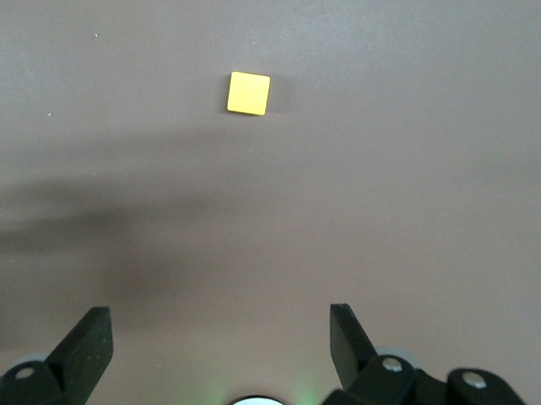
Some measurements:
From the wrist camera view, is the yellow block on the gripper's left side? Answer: nope
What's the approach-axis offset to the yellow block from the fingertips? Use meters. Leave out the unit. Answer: 0.346
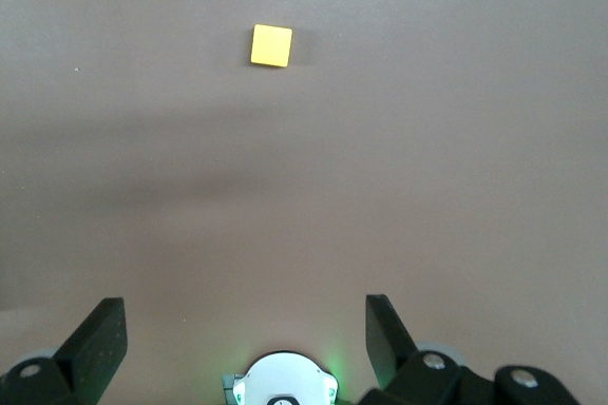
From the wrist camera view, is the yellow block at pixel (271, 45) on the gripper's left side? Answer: nope
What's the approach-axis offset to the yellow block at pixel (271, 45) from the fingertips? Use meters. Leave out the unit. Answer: 0.415
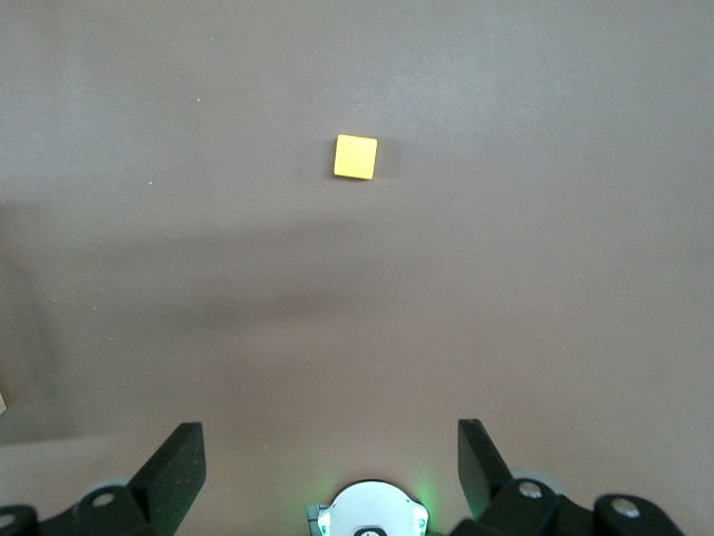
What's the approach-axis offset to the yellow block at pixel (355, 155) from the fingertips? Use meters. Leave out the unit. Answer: 0.417
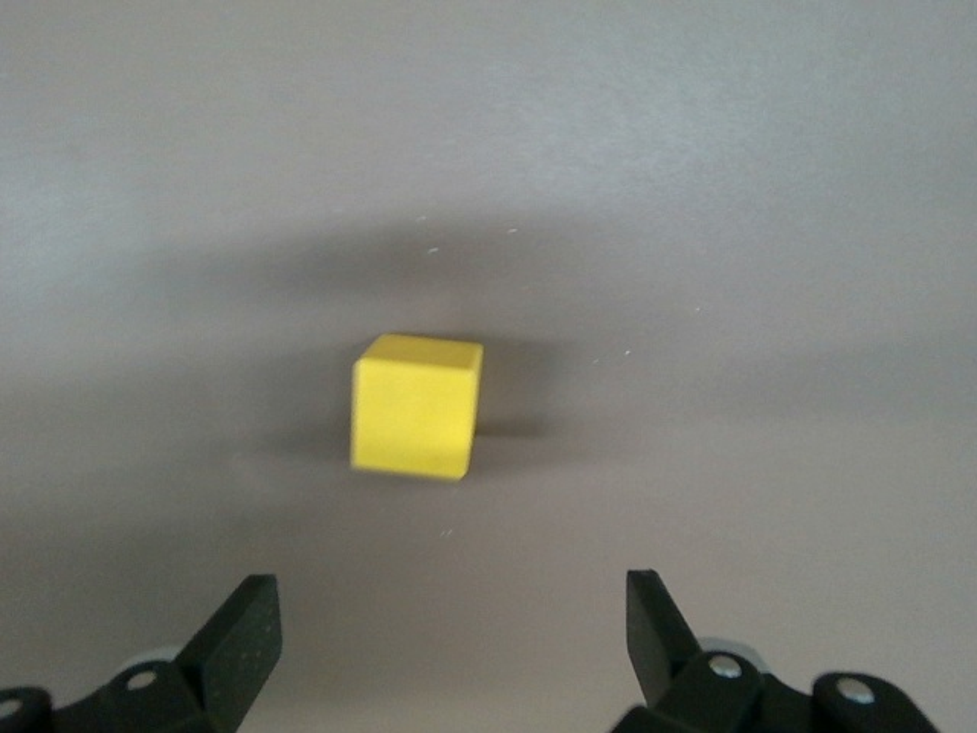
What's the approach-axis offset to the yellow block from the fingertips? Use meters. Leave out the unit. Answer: 0.101
